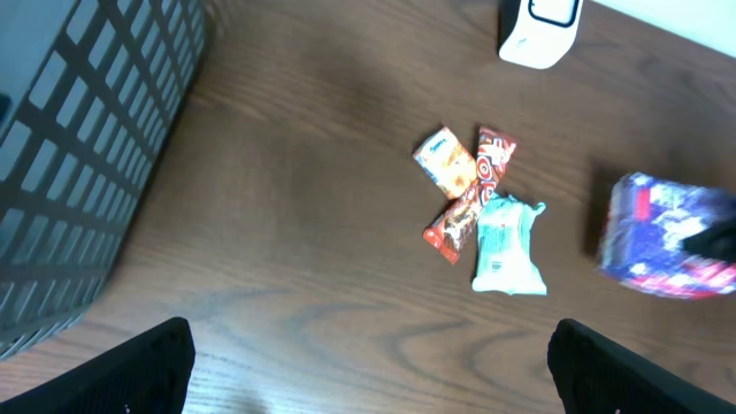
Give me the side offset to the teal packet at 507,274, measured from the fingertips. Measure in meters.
0.159 m to the right
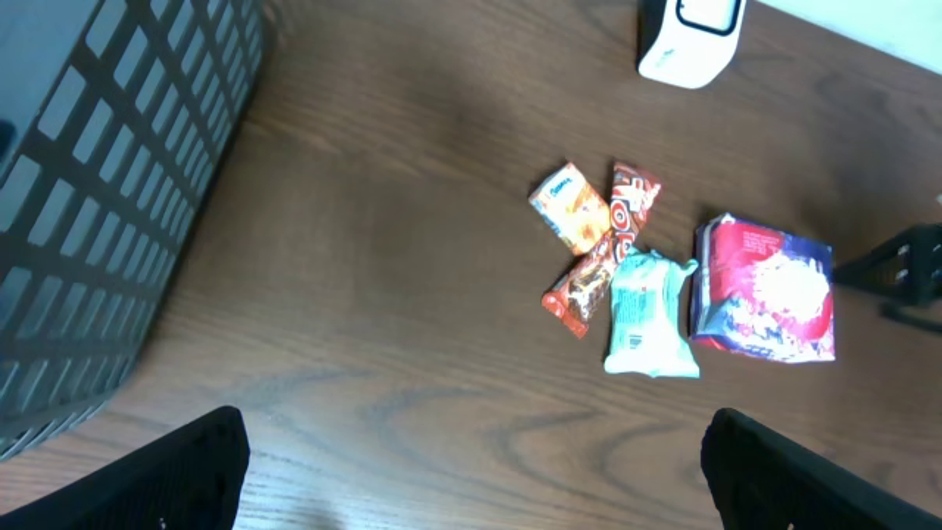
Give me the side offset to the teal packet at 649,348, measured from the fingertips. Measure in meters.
0.159 m to the right
